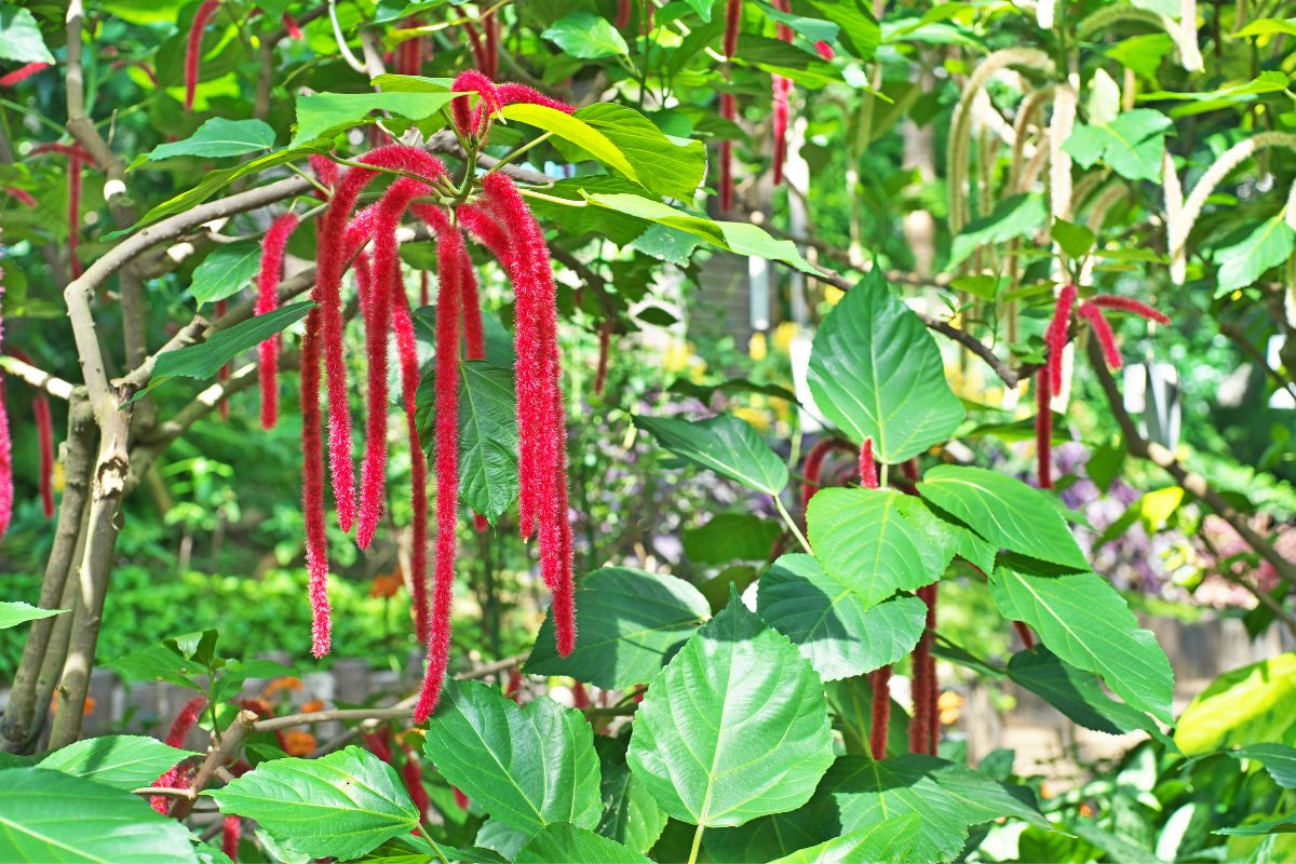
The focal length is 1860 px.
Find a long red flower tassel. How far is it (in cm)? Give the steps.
Pixel: (445, 468)
Edges: (421, 720), (448, 231)
Apparent span = √((448 − 421)² + (720 − 231)²) = 490 px
Real span ≈ 31.8 cm
Depth = focal length × real span / apparent span = 1860 × 31.8 / 490 = 120.7 cm
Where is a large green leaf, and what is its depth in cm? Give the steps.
Pixel: (731, 726)
Edges: (692, 822), (770, 630)
Apparent span = √((770 − 692)² + (822 − 630)²) = 207 px
Real span ≈ 13.8 cm
Depth = focal length × real span / apparent span = 1860 × 13.8 / 207 = 124.0 cm
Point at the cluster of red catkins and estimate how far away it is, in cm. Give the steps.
Pixel: (454, 331)
Edges: (428, 714), (459, 77)
Apparent span = √((459 − 428)² + (714 − 77)²) = 638 px
Real span ≈ 41.6 cm
Depth = focal length × real span / apparent span = 1860 × 41.6 / 638 = 121.3 cm
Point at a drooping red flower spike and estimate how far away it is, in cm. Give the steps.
Pixel: (268, 306)
Edges: (264, 428), (331, 163)
Apparent span = √((331 − 264)² + (428 − 163)²) = 273 px
Real span ≈ 20.9 cm
Depth = focal length × real span / apparent span = 1860 × 20.9 / 273 = 142.4 cm
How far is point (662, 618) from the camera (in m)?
1.512
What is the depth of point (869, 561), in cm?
135.5
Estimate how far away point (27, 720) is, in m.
1.552
